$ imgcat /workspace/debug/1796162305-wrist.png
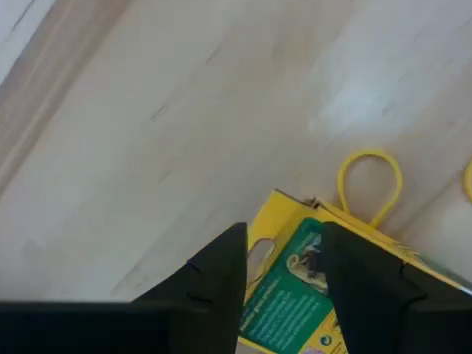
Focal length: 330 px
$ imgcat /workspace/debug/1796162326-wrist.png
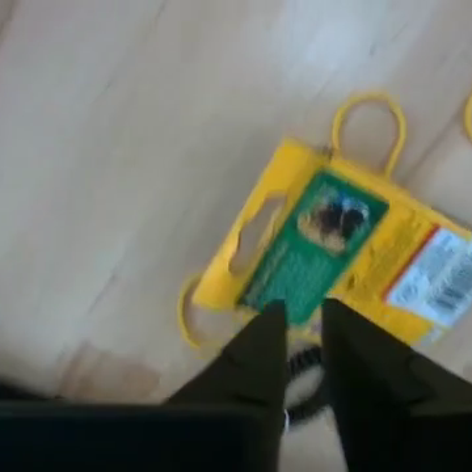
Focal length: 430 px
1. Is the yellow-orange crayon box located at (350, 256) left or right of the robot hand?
right
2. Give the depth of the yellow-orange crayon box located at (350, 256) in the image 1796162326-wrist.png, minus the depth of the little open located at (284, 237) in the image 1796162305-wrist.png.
3.5 centimetres
